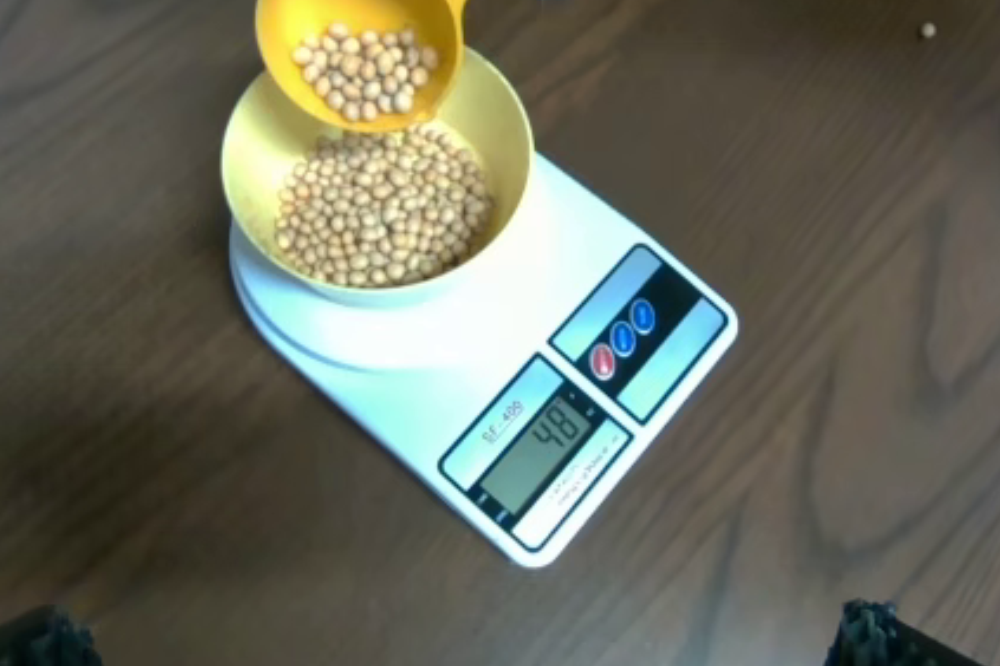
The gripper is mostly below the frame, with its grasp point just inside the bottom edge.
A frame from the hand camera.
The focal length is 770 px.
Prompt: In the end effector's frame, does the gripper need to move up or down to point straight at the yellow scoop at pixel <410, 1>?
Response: It's up.

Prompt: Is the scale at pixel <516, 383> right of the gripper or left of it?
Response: Easy: right.

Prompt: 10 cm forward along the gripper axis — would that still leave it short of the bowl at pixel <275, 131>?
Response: yes

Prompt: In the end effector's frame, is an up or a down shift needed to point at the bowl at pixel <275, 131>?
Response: Go up.

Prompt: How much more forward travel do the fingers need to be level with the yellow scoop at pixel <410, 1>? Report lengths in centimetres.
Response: Roughly 20 cm ahead of the tips.

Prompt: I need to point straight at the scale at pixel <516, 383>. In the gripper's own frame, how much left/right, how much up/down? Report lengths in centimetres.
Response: It's 2 cm right and 7 cm down.

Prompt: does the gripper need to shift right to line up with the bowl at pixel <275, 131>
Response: no

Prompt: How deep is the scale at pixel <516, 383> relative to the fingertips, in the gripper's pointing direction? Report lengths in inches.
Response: 9 in forward.

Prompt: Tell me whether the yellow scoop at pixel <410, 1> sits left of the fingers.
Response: yes

